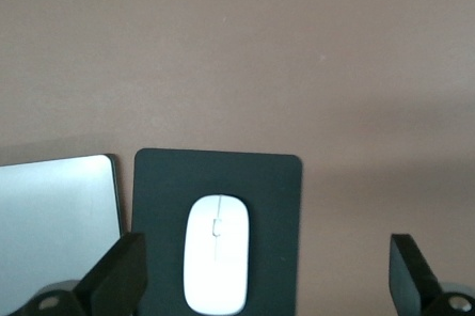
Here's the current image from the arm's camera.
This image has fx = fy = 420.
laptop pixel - (29, 207)
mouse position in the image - (217, 253)
